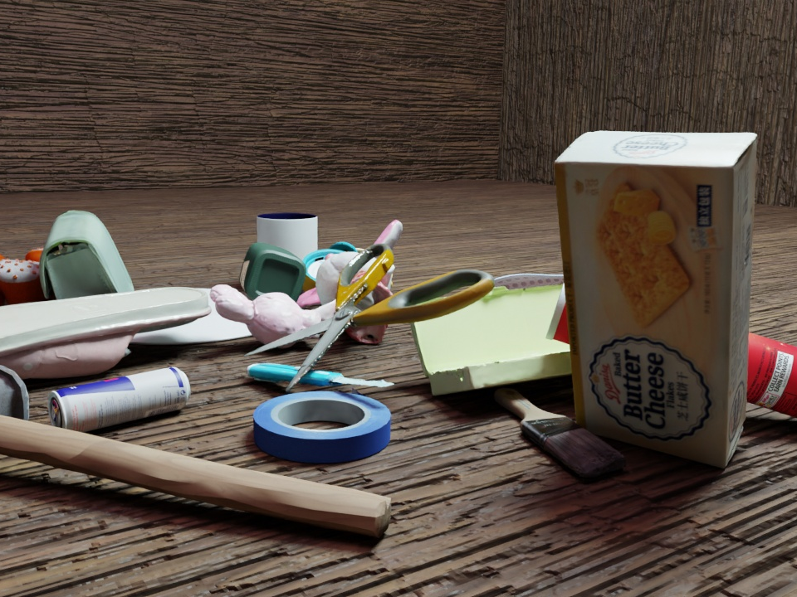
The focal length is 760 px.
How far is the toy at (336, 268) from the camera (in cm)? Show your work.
Edges: (299, 305), (401, 223)
Real span across the view ≈ 14.0 cm
Span in the image = √((401 - 299)² + (305 - 223)²) = 131 px
Distance from the camera = focal length × real span / span in the image = 760 × 14.0 / 131 = 81.2 cm
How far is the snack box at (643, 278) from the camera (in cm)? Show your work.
Edges: (655, 131), (655, 450)
Real span across the view ≈ 20.4 cm
Span in the image = 450 - 131 = 319 px
Distance from the camera = focal length × real span / span in the image = 760 × 20.4 / 319 = 48.6 cm
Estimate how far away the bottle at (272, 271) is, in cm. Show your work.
Edges: (240, 271), (305, 271)
Real span across the view ≈ 7.7 cm
Span in the image = 305 - 240 = 65 px
Distance from the camera = focal length × real span / span in the image = 760 × 7.7 / 65 = 90.0 cm
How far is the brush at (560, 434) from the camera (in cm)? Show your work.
Edges: (494, 392), (613, 473)
Real span across the view ≈ 10.1 cm
Span in the image = √((613 - 494)² + (473 - 392)²) = 144 px
Distance from the camera = focal length × real span / span in the image = 760 × 10.1 / 144 = 53.3 cm
